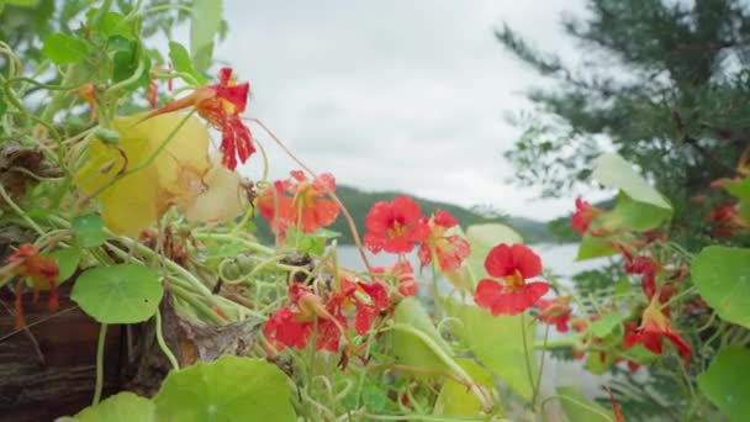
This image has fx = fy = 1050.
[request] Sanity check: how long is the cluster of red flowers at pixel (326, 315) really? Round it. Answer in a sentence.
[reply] The physical length of the cluster of red flowers at pixel (326, 315) comes to roughly 10 cm.
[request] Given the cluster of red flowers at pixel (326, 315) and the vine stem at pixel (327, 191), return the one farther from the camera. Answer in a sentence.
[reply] As for the cluster of red flowers at pixel (326, 315) and the vine stem at pixel (327, 191), the farther away is the vine stem.
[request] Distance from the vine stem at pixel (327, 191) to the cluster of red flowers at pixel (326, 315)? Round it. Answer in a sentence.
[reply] The direct distance between the cluster of red flowers at pixel (326, 315) and the vine stem at pixel (327, 191) works out to 17 cm.
